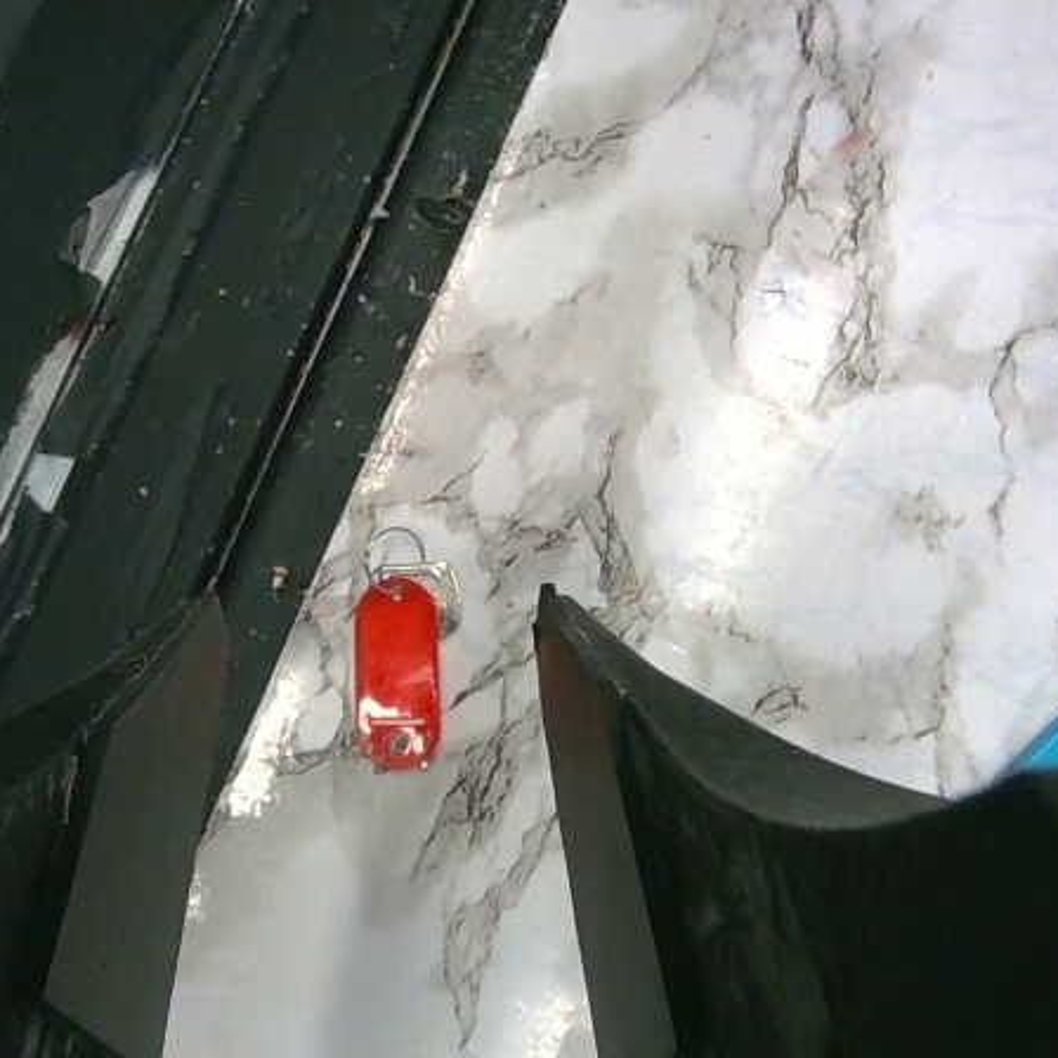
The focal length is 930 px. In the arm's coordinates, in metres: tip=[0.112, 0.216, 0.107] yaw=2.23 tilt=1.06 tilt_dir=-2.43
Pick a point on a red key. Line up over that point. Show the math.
Red key: pixel (395, 615)
Going straight down, the gripper lands at: (424, 638)
Offset right in the picture ≈ -0.008 m
Offset up in the picture ≈ 0.006 m
Picture right, in the arm's axes = (cos(yaw), sin(yaw)) = (cos(2.23), sin(2.23)) = (-0.612, 0.790)
Picture up, in the arm's axes = (-sin(yaw), cos(yaw)) = (-0.790, -0.612)
Move = offset right × picture right + offset up × picture up = -0.008 × (-0.612, 0.790) + 0.006 × (-0.790, -0.612) = (0.000, -0.010) m
New position = tip + move = (0.112, 0.216) + (0.000, -0.010) = (0.112, 0.206) m
Distance to move = √(0.000² + (-0.010)²) = 0.010 m
Already lined up (within 0.02 m)? 0.010 < 0.02, so yes
